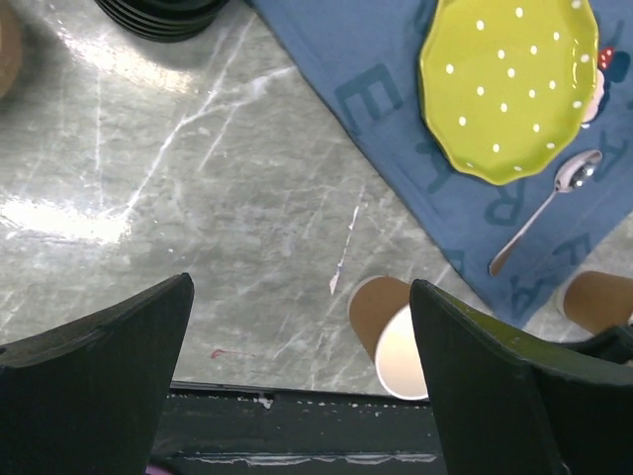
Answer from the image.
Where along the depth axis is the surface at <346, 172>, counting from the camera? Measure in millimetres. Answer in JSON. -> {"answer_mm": 344}
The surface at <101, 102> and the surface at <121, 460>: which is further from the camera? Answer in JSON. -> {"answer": "surface at <101, 102>"}
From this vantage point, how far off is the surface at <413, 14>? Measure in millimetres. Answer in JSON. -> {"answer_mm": 322}
